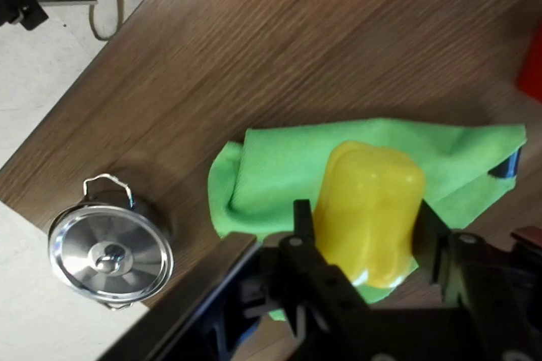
### To nest the lid onto the glossy yellow pepper at pixel (371, 195), which horizontal direction must the lid move as the camera sees it: right or left?
A: left
B: right
B: right

### If a robot asked for the item further left, in the camera's view, chose wrongly, which did it take, the glossy yellow pepper at pixel (371, 195) or the lid?
A: the glossy yellow pepper
B: the lid
A: the glossy yellow pepper

### If a sensor reports each object's distance from the lens in meters, which reading would be higher, the glossy yellow pepper at pixel (371, 195) or the lid?
A: the glossy yellow pepper
B: the lid
B: the lid

### First claim: the glossy yellow pepper at pixel (371, 195) is closer to the camera than the lid. Second claim: the lid is closer to the camera than the glossy yellow pepper at pixel (371, 195). Which should be accepted, the first claim or the second claim?
A: the first claim
B: the second claim
A: the first claim

